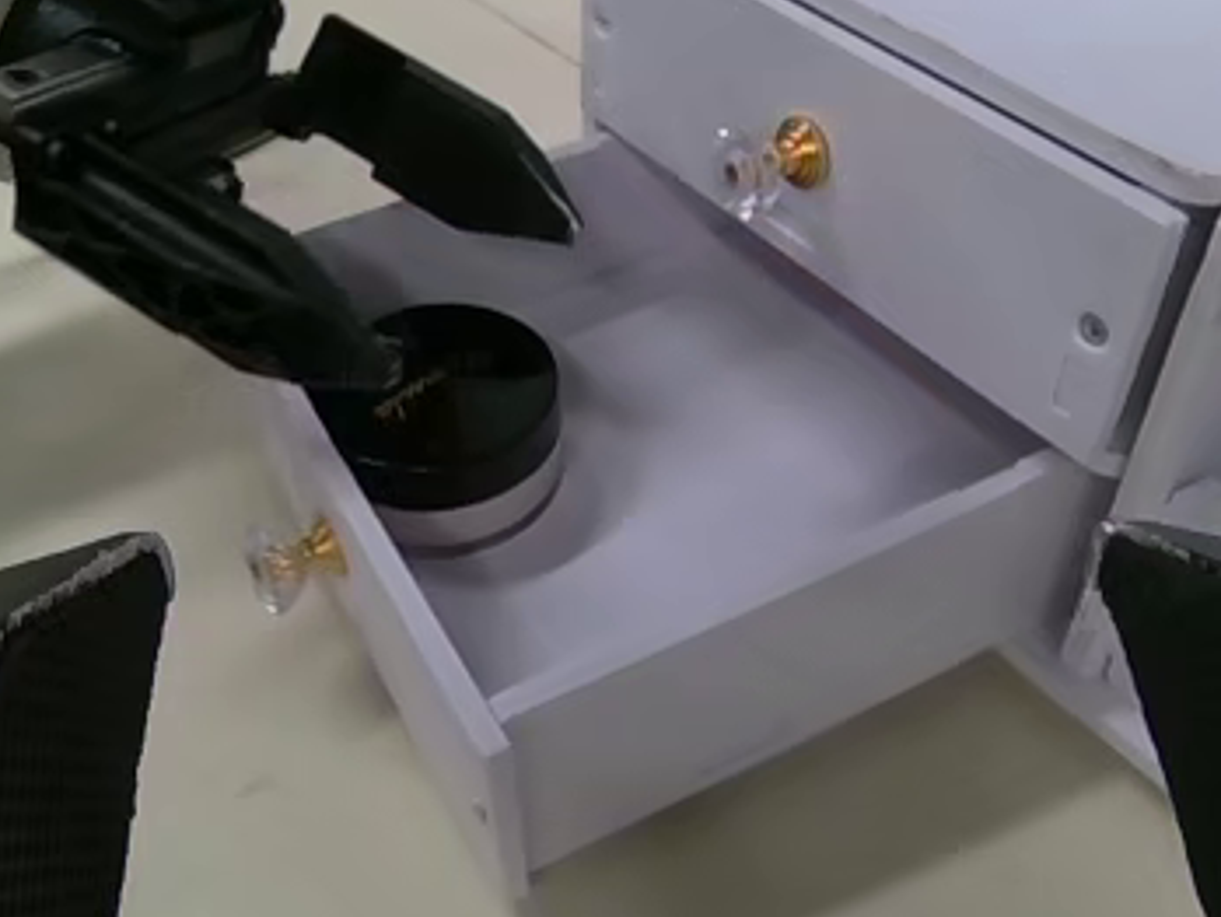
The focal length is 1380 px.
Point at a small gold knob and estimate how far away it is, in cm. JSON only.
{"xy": [285, 565], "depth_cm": 26.3}
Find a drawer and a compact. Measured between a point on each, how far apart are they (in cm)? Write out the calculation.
Drawer: pixel (998, 250), depth: about 22.5 cm
Compact: pixel (456, 453), depth: about 27.1 cm
Gap across the image: about 9.7 cm
Depth gap = 27.1 - 22.5 = 4.6 cm
Total distance = sqrt(gap across the image^2 + depth gap^2) = sqrt(9.7^2 + 4.6^2) = 10.7 cm
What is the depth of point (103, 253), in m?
0.25
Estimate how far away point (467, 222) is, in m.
0.30
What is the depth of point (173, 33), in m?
0.26
